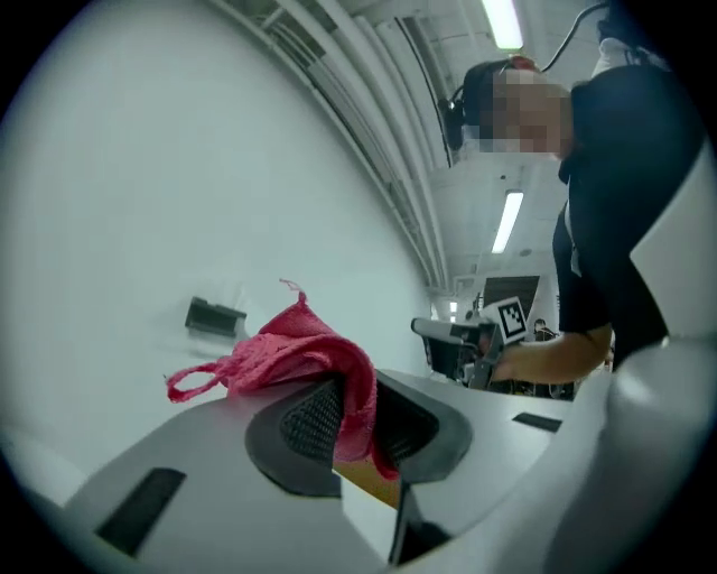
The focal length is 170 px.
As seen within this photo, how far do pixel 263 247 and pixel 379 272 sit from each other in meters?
1.069

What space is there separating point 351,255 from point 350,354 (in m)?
1.092

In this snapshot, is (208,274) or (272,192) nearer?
(208,274)

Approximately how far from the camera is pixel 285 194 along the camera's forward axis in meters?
0.707

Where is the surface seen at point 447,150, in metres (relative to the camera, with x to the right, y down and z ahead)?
(0.789, -1.182, 1.118)

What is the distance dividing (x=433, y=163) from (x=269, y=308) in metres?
1.768

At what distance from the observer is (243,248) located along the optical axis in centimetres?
55.8

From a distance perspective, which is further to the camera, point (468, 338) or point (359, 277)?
point (359, 277)

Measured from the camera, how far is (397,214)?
1812mm

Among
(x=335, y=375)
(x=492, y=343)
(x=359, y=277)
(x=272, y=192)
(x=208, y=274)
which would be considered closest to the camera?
(x=335, y=375)

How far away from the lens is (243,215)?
550 millimetres

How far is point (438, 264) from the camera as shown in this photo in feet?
9.349

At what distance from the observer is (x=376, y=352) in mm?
1429

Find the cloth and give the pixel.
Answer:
(294,350)

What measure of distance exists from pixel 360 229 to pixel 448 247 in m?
2.182

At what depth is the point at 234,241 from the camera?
20.75 inches

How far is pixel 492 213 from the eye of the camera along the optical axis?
184.1 centimetres

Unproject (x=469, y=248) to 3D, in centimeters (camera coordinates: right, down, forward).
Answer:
(199.5, -69.5, 260.2)
